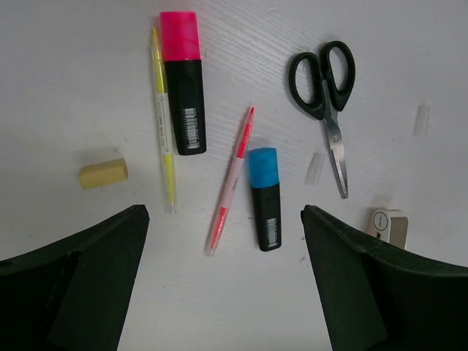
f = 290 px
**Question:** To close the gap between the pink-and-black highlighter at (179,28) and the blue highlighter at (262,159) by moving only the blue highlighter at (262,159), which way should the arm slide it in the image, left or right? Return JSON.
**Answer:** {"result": "left"}

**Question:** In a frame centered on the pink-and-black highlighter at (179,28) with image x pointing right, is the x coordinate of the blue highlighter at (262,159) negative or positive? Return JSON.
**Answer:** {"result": "positive"}

